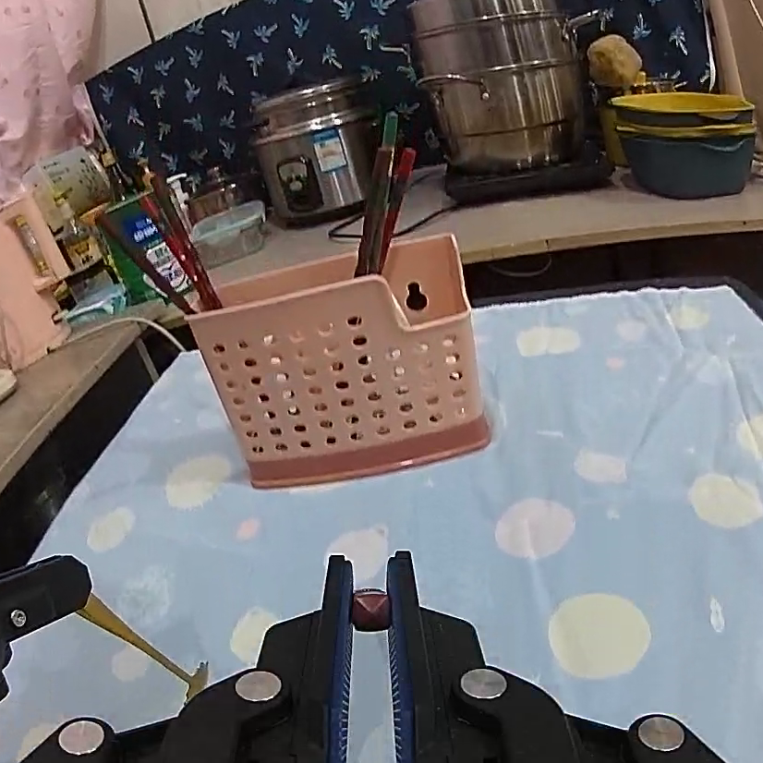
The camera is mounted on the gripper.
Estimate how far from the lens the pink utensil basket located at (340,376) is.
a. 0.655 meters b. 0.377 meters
b.

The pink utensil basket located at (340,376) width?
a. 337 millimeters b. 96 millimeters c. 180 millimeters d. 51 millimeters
c.

